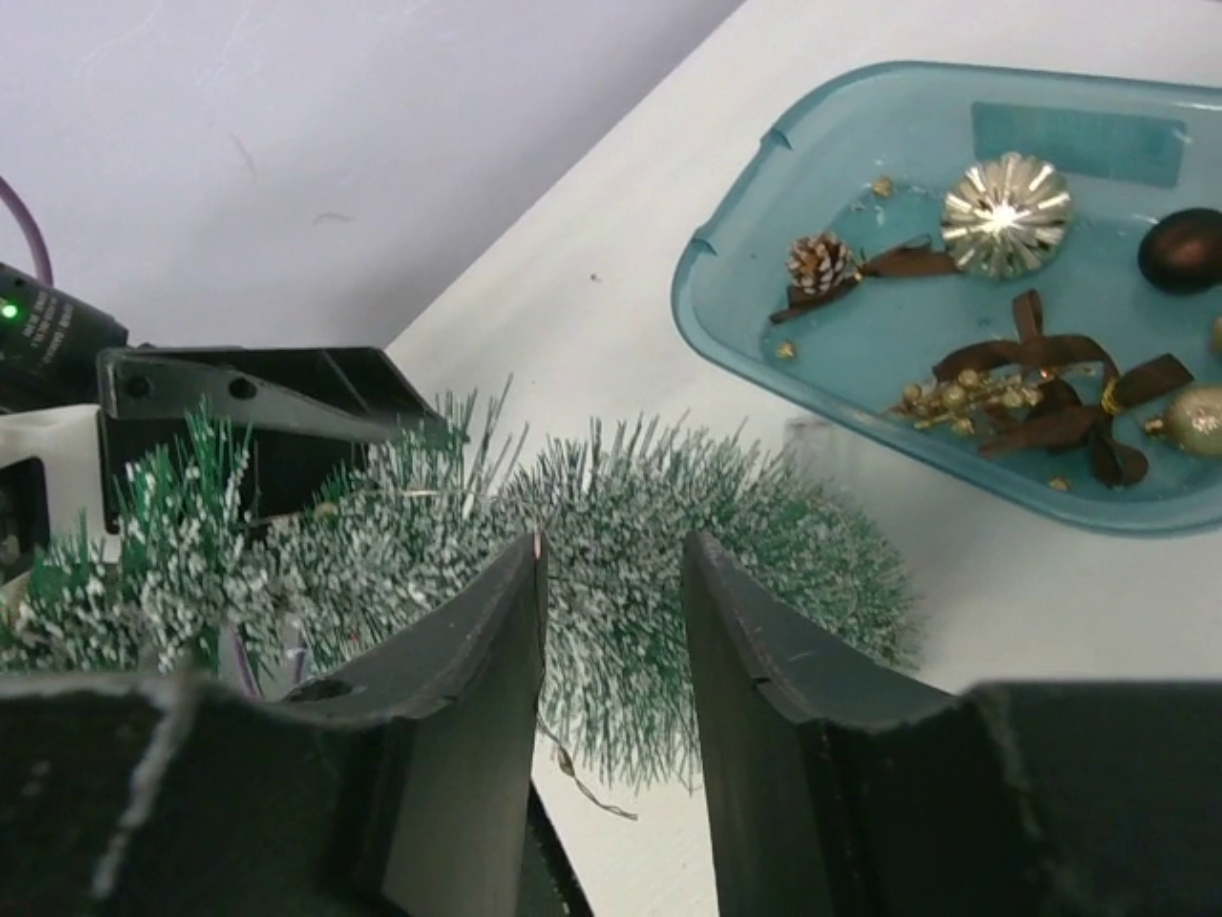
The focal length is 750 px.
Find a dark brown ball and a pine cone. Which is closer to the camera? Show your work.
Dark brown ball: at (1180, 249), depth ~ 41.0 cm
Pine cone: at (821, 262), depth ~ 52.9 cm
Comparison: 41.0 < 52.9
Closer to the camera: dark brown ball
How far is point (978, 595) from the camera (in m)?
0.43
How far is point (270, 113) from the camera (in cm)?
66.0
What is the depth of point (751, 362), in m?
0.47
